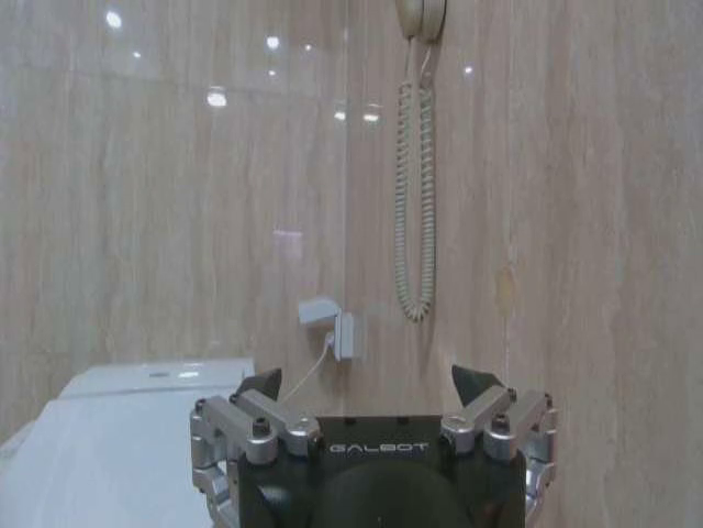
pixel (298, 191) camera depth: 985 millimetres
distance from camera to pixel (323, 61): 1012 millimetres
nearer the camera, pixel (476, 429) or pixel (126, 336): pixel (476, 429)
